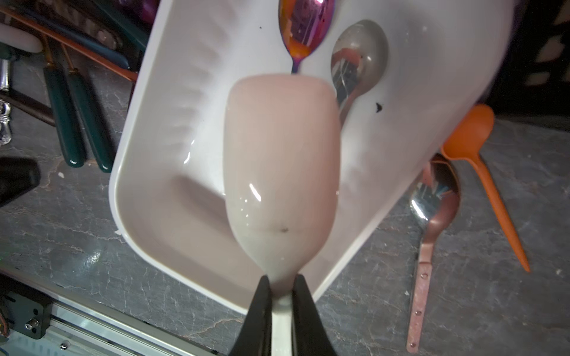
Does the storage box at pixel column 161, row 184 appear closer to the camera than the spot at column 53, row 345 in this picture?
Yes
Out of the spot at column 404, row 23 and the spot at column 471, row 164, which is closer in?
The spot at column 404, row 23
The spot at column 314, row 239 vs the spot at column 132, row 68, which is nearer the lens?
The spot at column 314, row 239
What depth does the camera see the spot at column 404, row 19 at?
5.5 inches
